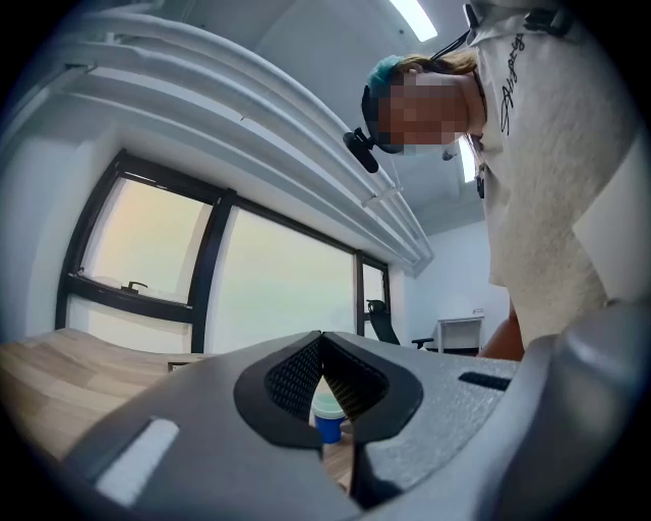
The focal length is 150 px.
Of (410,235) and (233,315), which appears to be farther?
(410,235)

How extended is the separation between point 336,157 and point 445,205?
11.107ft

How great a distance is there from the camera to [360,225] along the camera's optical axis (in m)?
1.76

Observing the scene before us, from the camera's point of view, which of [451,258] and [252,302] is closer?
[252,302]

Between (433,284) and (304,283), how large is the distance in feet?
9.19

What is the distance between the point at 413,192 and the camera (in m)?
2.93

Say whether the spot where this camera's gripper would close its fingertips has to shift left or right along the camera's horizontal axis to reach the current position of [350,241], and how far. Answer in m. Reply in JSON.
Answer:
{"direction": "right", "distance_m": 0.328}

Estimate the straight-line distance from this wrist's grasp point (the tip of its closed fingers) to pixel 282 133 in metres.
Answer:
1.09

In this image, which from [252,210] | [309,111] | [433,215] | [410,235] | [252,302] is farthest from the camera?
[433,215]

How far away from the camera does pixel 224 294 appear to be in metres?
0.94

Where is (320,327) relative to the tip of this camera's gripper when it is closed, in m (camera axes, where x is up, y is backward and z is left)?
(-0.665, -1.333, 0.027)

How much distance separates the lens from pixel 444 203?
2.97 m

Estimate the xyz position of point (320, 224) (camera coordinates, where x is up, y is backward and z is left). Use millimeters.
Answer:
(299, -1500, 19)

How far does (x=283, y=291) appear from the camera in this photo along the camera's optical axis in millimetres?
1262

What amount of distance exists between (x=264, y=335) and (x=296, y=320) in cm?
30.7

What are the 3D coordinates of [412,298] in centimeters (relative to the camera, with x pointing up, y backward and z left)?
(-85.2, -268.1, -173.3)

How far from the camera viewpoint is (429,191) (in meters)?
2.83

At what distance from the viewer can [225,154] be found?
0.78m

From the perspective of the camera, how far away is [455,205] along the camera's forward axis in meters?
2.77

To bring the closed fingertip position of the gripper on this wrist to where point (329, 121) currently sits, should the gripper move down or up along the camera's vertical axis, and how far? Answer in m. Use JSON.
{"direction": "up", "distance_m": 0.826}

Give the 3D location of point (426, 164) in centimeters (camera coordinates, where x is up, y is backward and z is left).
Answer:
(162.0, -222.5, -186.0)

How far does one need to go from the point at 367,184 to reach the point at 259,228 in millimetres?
1013

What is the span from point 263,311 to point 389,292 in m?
2.15

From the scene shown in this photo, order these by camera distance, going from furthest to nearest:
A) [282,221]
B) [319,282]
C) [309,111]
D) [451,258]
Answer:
[451,258]
[319,282]
[282,221]
[309,111]

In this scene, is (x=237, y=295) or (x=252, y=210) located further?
(x=252, y=210)

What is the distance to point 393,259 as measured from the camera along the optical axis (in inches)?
97.39

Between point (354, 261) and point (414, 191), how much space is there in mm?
2264
